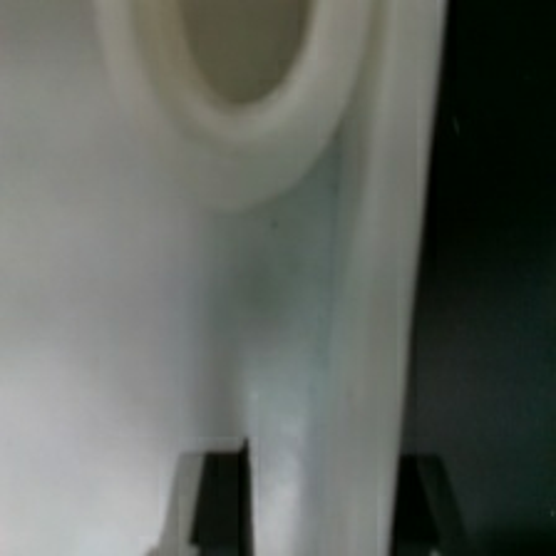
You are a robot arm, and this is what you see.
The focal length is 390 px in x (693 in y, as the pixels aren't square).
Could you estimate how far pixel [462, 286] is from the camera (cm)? 9.4 centimetres
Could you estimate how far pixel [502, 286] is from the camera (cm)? 9.5 centimetres
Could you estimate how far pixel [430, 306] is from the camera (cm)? 8.7 centimetres
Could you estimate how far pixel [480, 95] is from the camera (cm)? 8.6 centimetres
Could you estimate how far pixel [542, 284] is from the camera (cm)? 9.5 centimetres
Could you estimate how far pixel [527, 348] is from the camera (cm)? 9.8 centimetres
